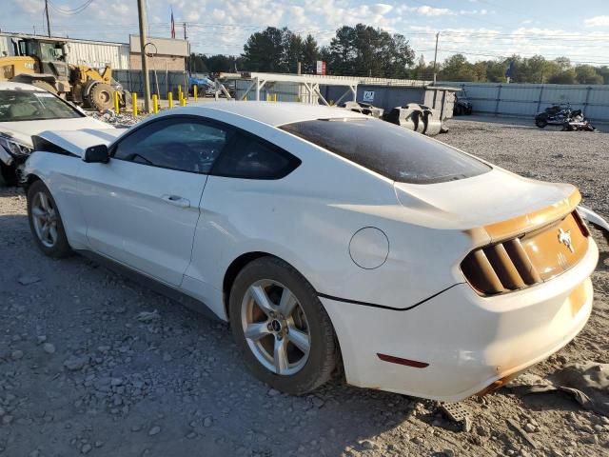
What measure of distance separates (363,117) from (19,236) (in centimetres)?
384

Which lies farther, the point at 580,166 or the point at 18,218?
the point at 580,166

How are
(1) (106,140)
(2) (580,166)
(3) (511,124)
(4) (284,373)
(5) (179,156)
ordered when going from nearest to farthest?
(4) (284,373), (5) (179,156), (1) (106,140), (2) (580,166), (3) (511,124)

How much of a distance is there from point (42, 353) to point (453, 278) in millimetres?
2518

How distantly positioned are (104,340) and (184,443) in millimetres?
1163

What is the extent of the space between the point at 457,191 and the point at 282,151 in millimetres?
957

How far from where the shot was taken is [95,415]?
2.52m

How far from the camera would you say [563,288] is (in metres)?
2.29

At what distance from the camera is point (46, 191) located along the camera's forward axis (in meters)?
4.38

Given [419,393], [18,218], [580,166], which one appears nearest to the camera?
[419,393]

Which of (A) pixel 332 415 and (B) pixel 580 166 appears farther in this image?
(B) pixel 580 166

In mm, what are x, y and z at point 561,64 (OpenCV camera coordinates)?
(40005, -25512, 76312)

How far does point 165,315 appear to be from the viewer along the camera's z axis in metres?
3.57

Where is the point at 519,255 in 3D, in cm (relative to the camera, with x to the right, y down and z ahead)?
(96, 12, 219)

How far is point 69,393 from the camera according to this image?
2.68 metres

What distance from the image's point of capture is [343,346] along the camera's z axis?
2.34m

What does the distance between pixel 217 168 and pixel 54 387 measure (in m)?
1.53

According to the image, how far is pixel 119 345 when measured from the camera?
10.4ft

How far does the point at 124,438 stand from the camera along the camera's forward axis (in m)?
2.37

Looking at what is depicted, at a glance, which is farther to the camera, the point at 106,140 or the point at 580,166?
the point at 580,166

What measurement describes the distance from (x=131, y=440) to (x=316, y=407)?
0.94 metres

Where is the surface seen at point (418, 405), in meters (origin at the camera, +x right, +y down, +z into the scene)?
(0.62, 0.96, 2.66)

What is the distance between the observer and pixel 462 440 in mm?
2408
